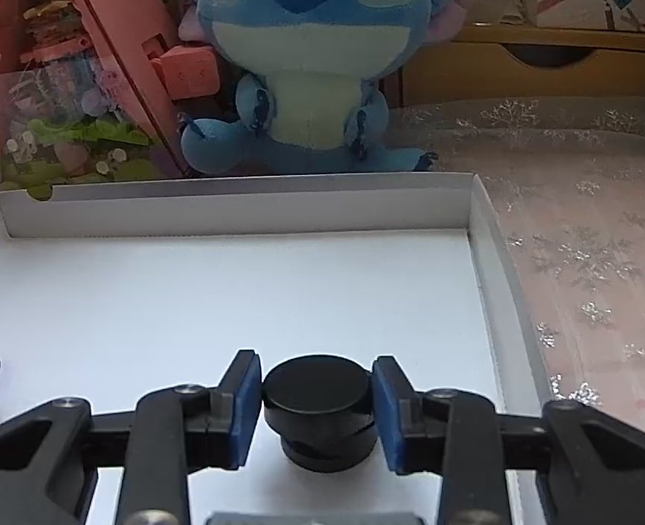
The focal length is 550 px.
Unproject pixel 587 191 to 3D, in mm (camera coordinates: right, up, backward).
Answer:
(169, 44, -326)

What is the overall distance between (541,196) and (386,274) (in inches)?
5.01

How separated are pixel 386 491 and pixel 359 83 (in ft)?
0.805

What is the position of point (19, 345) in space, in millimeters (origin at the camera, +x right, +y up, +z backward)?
(-146, -42, -239)

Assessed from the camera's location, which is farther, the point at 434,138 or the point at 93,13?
the point at 434,138

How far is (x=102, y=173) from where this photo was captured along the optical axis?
373 millimetres

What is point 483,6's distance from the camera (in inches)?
15.51

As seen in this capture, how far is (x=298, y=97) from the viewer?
32.5 cm

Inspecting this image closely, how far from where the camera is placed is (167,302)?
0.262 metres

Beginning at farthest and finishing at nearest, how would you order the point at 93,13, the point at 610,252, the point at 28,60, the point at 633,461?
the point at 28,60, the point at 93,13, the point at 610,252, the point at 633,461

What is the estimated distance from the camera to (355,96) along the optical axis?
331 mm

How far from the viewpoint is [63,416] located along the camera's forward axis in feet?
0.266

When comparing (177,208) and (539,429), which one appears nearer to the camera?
(539,429)

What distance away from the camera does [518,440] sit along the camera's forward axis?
0.085 m

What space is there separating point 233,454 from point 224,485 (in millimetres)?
87

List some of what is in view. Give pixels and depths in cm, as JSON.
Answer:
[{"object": "black round cap", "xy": [319, 391], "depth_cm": 14.9}]

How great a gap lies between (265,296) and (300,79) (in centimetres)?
13.9

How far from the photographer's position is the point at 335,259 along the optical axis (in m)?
0.283
